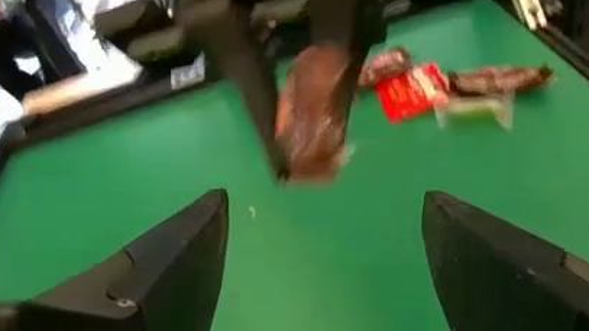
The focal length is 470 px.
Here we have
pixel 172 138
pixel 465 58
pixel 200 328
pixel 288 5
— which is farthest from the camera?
pixel 172 138

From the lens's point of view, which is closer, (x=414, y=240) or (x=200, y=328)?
(x=200, y=328)

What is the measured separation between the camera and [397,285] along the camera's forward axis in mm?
364

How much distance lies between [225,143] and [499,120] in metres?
0.291

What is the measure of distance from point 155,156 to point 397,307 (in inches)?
13.54

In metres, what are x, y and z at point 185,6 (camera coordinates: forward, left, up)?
(0.210, 0.050, 0.074)

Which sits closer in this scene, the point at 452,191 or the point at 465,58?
the point at 452,191

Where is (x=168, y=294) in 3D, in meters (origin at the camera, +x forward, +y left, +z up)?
(0.069, 0.018, -0.019)

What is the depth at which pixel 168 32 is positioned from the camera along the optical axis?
0.223m

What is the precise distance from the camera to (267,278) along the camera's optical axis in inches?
15.80

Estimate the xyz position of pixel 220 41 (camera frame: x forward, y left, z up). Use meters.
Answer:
(0.204, 0.033, 0.056)

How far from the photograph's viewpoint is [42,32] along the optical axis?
1.954 m

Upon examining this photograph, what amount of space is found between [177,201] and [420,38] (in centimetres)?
35.3

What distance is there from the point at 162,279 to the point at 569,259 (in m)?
0.061

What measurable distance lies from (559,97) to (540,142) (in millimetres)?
63

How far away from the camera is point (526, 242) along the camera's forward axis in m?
0.080

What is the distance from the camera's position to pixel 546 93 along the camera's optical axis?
458 mm

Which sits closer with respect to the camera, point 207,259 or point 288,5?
point 207,259

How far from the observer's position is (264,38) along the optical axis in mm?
209

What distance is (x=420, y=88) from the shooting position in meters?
0.499

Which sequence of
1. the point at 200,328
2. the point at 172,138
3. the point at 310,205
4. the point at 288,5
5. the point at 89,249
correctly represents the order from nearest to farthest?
the point at 200,328 < the point at 288,5 < the point at 310,205 < the point at 89,249 < the point at 172,138

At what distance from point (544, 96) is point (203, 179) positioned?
13.88 inches

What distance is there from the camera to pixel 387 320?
0.347 metres
